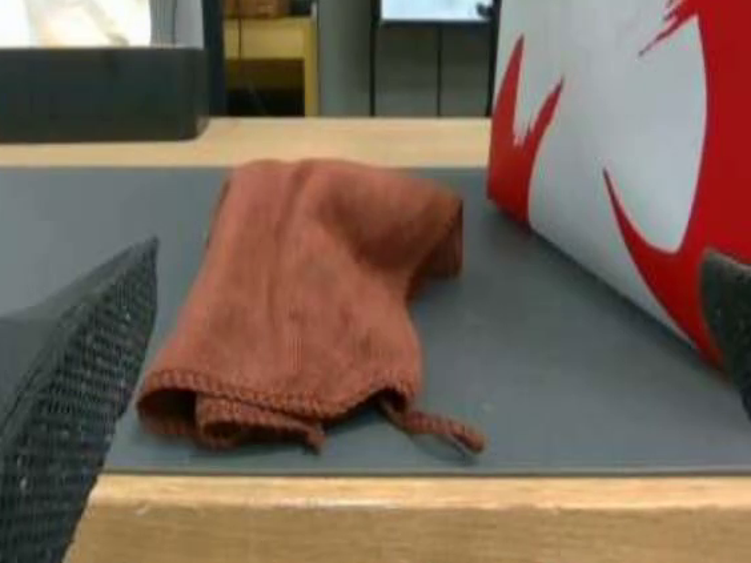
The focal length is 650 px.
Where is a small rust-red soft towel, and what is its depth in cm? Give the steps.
Pixel: (316, 298)
Edge pixels: (310, 447), (315, 158)
Size in pixels = sqrt((315 - 310)^2 + (447 - 158)^2) = 289 px
True size ≈ 11.8 cm
Distance from the camera = focal length * true size / size in pixels = 650 * 11.8 / 289 = 26.5 cm
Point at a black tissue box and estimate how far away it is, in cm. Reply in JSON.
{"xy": [89, 91], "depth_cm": 69.2}
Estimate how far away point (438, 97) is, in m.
2.915
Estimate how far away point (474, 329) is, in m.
0.313
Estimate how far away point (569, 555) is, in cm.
21.5
